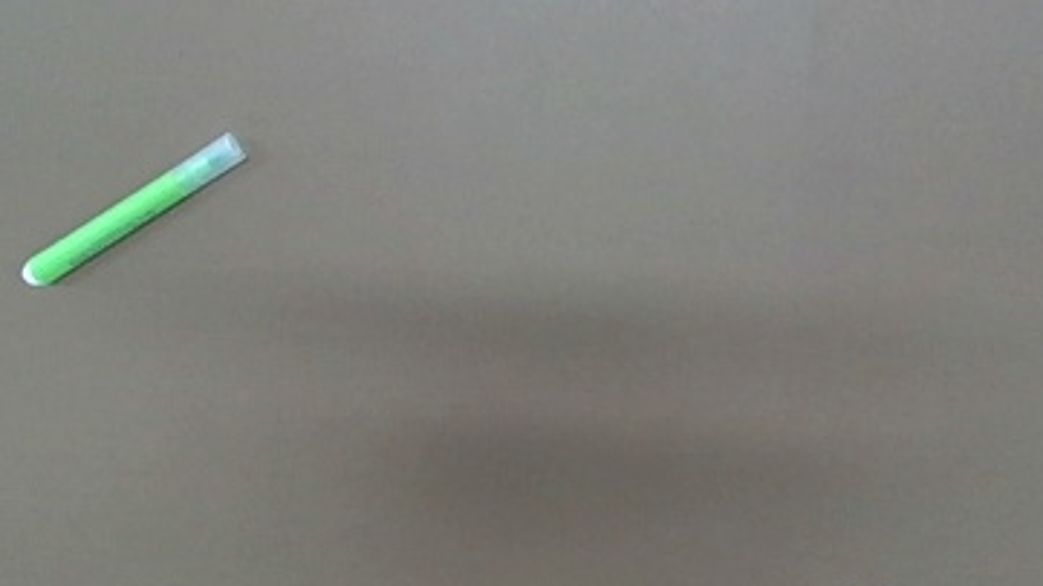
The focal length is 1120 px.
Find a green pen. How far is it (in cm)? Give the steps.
Pixel: (221, 154)
Edge pixels: (26, 281), (240, 144)
Size in pixels = √((240 − 26)² + (281 − 144)²) = 254 px
Actual size ≈ 13.6 cm
Depth = focal length × actual size ÷ size in pixels = 1120 × 13.6 ÷ 254 = 60.0 cm
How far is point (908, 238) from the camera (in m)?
0.56
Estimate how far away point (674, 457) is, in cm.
58.1
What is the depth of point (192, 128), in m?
0.57
